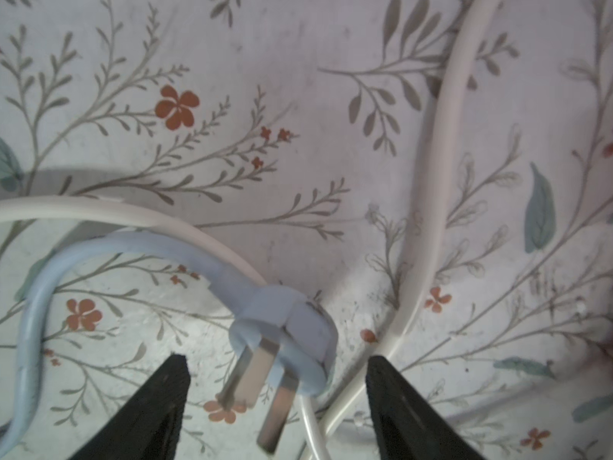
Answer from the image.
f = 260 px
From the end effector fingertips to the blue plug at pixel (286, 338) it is 2.7 cm.
